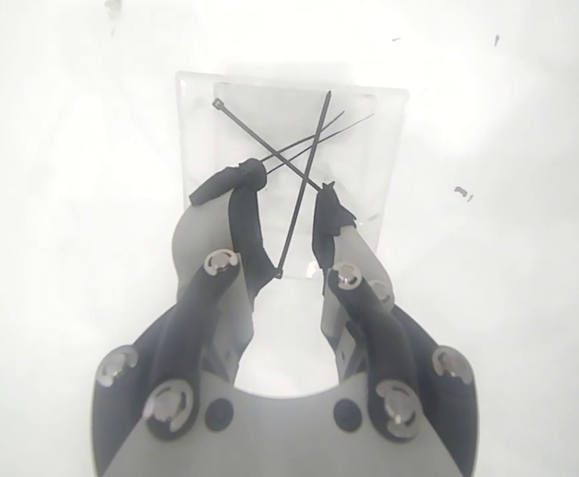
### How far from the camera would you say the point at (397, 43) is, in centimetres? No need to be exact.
14 centimetres.

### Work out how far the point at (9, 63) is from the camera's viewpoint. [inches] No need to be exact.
6 inches.

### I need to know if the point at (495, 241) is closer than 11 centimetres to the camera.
No.

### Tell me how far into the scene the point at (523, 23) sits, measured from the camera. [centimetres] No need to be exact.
13 centimetres.

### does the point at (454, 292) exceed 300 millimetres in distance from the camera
No.

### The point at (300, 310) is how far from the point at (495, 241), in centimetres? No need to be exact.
13 centimetres.

